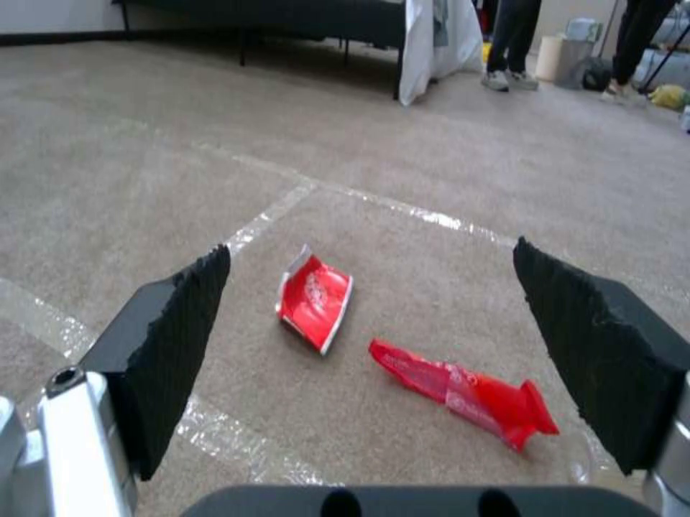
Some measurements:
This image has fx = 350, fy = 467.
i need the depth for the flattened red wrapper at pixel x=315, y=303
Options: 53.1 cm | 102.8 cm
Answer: 53.1 cm
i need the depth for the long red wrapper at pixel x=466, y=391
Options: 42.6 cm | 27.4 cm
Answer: 42.6 cm
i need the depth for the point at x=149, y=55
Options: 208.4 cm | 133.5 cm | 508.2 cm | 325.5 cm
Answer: 208.4 cm
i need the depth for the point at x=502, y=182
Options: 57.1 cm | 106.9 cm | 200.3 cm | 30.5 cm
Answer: 106.9 cm
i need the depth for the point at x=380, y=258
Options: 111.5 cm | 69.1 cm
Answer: 69.1 cm
